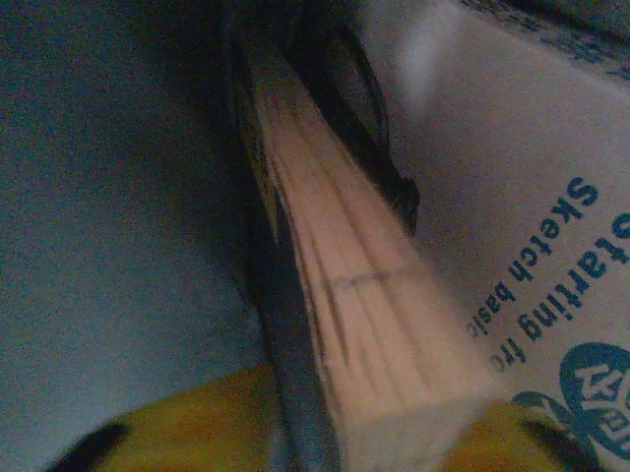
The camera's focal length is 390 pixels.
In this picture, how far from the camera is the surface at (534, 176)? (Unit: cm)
7.1

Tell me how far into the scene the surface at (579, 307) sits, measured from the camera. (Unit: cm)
6.7

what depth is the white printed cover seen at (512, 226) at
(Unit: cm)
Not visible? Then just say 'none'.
7.7

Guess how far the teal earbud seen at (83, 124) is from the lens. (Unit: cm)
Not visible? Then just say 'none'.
none

